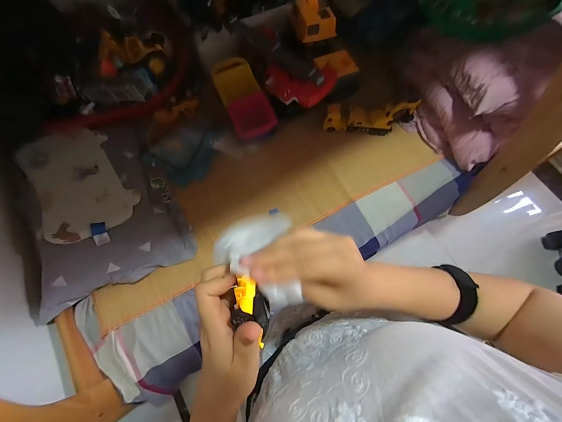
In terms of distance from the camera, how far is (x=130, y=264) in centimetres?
82.5

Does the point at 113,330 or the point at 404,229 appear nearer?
the point at 113,330

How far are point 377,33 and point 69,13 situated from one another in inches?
51.42

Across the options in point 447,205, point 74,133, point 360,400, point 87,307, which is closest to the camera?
point 360,400

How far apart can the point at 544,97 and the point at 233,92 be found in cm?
98.9

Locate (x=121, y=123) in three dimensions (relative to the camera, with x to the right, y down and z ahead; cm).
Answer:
(-63.8, -34.9, 100.3)

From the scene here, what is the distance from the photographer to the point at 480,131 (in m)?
0.873

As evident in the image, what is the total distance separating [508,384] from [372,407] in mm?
97

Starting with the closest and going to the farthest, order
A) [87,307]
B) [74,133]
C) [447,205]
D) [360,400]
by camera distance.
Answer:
1. [360,400]
2. [87,307]
3. [74,133]
4. [447,205]

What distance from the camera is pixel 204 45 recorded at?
3.391 ft

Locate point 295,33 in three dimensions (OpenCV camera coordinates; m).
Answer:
(0.062, -0.739, 1.044)

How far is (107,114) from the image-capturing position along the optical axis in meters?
0.978

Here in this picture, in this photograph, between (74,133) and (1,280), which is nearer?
(1,280)

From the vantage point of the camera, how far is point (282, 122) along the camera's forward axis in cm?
105.6

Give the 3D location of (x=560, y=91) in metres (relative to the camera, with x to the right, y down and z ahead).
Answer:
(0.742, -0.317, 0.664)

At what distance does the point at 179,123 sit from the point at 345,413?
3.674 feet

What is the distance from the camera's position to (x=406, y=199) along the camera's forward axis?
95.3cm

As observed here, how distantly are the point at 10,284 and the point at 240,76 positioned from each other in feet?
3.277

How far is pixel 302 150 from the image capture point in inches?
41.16

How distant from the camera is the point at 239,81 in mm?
994

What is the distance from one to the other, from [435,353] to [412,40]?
1.255m

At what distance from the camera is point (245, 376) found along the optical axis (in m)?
0.227
